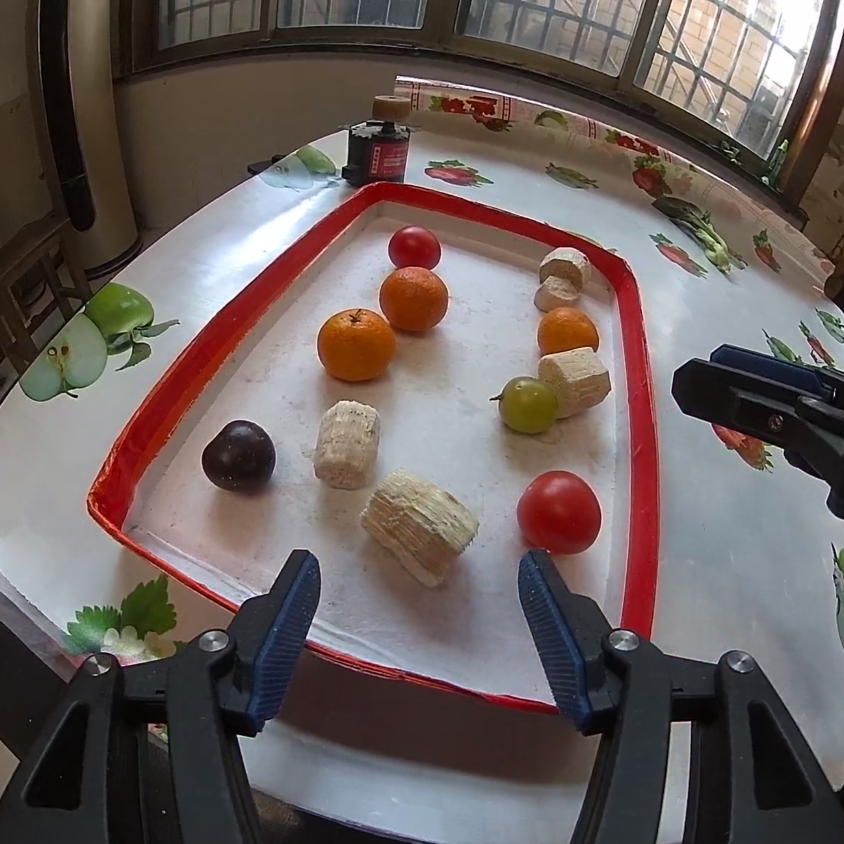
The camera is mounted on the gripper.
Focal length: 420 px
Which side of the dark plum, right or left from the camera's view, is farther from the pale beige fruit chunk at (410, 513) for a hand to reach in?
left
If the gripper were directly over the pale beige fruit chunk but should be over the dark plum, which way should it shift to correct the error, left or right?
left
